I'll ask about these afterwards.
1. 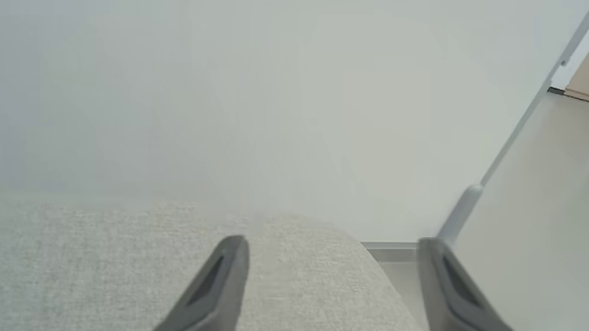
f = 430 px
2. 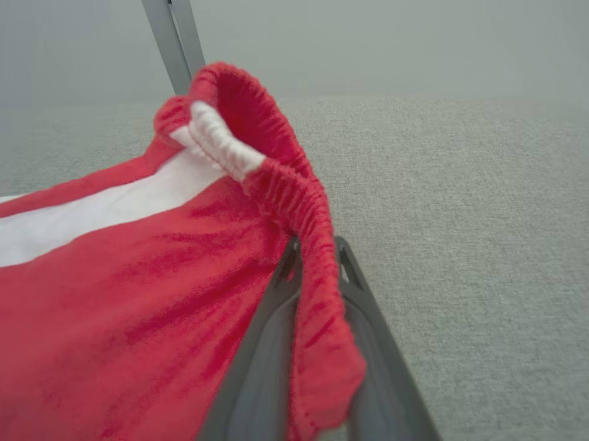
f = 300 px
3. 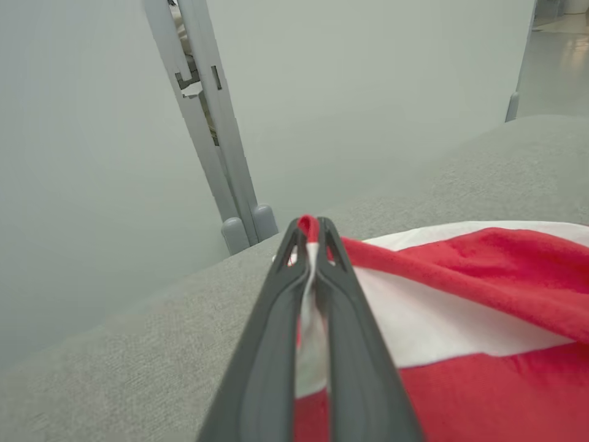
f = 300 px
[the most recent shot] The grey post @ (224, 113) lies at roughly 48.6 centimeters from the camera.
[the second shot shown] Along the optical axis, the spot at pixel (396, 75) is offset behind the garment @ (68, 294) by 41.0 centimeters.
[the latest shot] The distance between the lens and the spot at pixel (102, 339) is 24.1 centimeters.
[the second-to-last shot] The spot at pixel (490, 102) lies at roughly 27.8 centimeters from the camera.
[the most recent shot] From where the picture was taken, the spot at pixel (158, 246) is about 53.0 centimeters away.
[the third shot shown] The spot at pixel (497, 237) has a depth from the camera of 22.1 centimeters.
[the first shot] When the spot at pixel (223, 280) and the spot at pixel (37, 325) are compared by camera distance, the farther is the spot at pixel (37, 325).
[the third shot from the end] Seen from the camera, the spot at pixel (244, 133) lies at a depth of 62.8 centimeters.
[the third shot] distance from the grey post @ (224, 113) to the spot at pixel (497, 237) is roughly 42.0 centimeters
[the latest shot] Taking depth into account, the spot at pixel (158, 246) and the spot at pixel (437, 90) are 71.4 centimeters apart.
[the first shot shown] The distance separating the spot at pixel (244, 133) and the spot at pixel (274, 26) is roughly 15.4 centimeters.
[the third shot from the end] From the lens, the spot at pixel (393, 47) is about 61.1 centimeters away.
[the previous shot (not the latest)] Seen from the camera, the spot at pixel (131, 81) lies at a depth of 57.9 centimeters.
